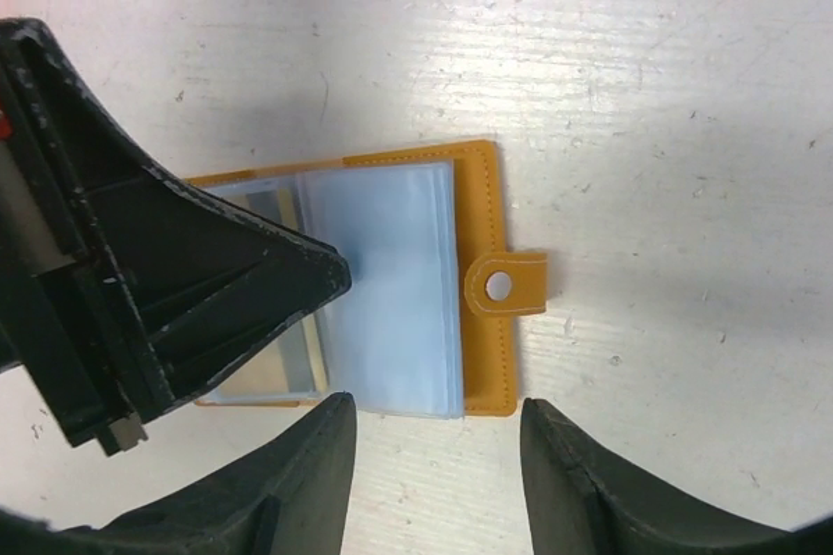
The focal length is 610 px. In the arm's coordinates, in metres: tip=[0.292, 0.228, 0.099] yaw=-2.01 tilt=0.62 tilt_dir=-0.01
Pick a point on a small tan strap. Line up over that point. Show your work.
Small tan strap: at (506, 274)
Going straight down, the gripper lands at: (503, 313)
Error right in the image ≈ 0.002 m
Error up in the image ≈ 0.016 m
Image right, in the arm's axes = (cos(yaw), sin(yaw)) = (cos(-2.01), sin(-2.01)) = (-0.425, -0.905)
Image up, in the arm's axes = (-sin(yaw), cos(yaw)) = (0.905, -0.425)
Move = error right * image right + error up * image up = 0.002 * (-0.425, -0.905) + 0.016 * (0.905, -0.425) = (0.014, -0.009) m
New position = tip + move = (0.292, 0.228) + (0.014, -0.009) = (0.306, 0.219) m
Length of the move = sqrt(0.014^2 + (-0.009)^2) = 0.017 m
Lined up to begin with (within 0.02 m)? 0.017 < 0.02, so yes
